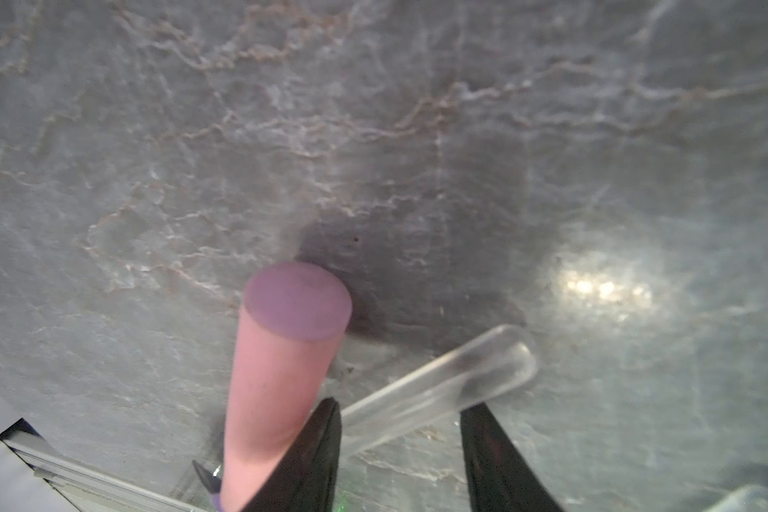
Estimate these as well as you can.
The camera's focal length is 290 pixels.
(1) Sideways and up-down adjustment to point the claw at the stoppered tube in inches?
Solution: 0.9 inches to the left and 1.9 inches up
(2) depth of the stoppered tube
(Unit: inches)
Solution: ~2.7 inches
